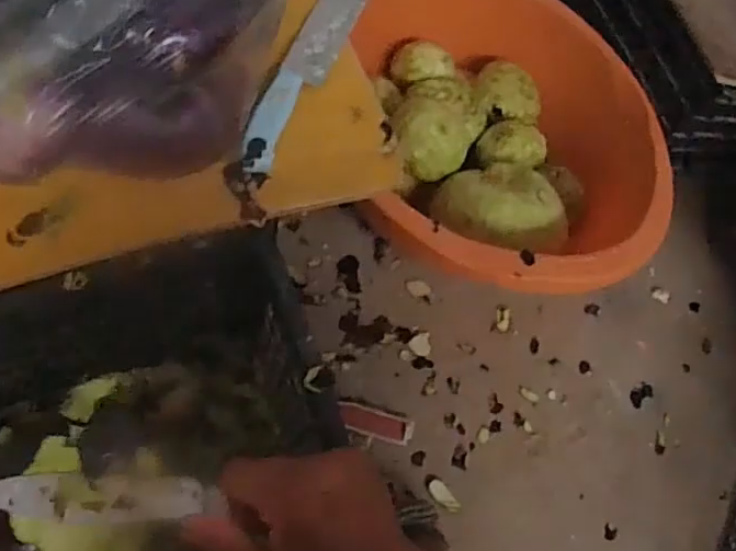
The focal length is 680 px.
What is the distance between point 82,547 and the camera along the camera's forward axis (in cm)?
24.6

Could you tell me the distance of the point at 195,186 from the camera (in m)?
0.570

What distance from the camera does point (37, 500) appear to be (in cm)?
23.8

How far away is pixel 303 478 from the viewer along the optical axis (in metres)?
0.292

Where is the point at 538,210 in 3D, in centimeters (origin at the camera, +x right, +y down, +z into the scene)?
(20.5, -8.5, 79.2)

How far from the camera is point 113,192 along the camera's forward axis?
54.9 cm

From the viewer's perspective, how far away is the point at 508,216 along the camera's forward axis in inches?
30.72

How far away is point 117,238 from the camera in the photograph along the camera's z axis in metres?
0.536

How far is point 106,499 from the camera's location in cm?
25.6

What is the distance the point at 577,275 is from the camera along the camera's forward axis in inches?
28.43
